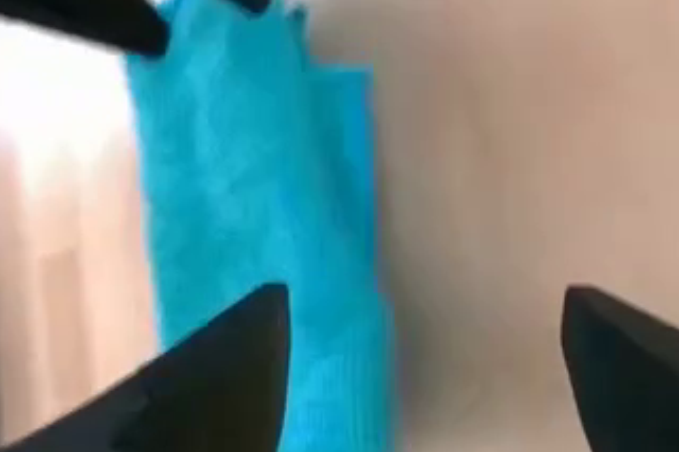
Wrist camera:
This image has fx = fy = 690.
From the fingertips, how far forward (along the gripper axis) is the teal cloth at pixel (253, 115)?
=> Roughly 79 millimetres ahead of the tips.
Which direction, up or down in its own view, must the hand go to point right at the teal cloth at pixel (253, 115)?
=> Direction: up.
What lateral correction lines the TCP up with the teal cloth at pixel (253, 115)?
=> It's 43 millimetres to the left.
